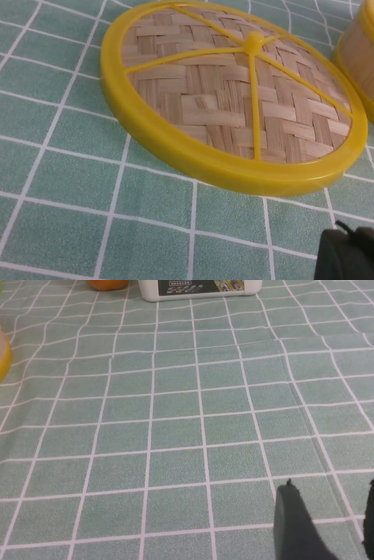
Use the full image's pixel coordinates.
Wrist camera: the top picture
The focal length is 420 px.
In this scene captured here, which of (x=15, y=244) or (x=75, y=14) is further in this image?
(x=75, y=14)

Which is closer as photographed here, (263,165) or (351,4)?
(263,165)

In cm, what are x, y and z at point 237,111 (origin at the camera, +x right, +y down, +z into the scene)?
(3.5, -1.9, 29.0)

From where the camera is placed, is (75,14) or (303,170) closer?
(303,170)

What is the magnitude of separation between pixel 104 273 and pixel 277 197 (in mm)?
126

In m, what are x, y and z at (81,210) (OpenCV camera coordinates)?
(-0.058, 0.039, 0.229)

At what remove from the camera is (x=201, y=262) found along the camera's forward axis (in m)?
0.227

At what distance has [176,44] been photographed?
12.82 inches

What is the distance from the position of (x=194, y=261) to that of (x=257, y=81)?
14.7 cm

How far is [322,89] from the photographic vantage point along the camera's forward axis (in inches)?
13.51

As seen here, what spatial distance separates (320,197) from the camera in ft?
0.947

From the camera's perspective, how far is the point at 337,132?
0.313 metres

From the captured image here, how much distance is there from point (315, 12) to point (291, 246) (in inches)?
13.89

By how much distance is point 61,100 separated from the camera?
11.26 inches

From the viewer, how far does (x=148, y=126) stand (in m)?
0.268

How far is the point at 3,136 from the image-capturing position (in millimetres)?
251

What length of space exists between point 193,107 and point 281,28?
0.184 meters

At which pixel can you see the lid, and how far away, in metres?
[238, 93], 0.300 metres
